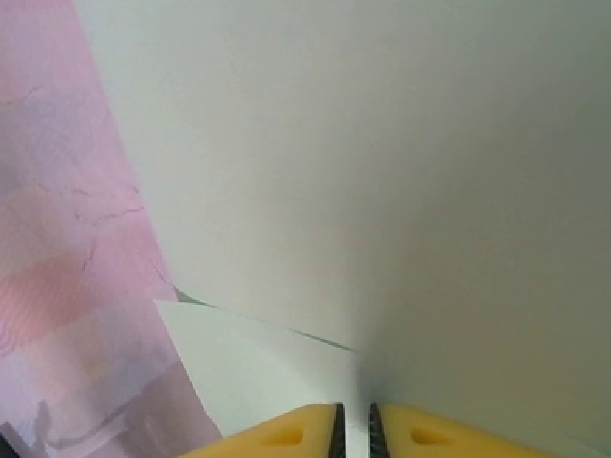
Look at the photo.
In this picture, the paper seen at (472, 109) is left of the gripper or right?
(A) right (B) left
A
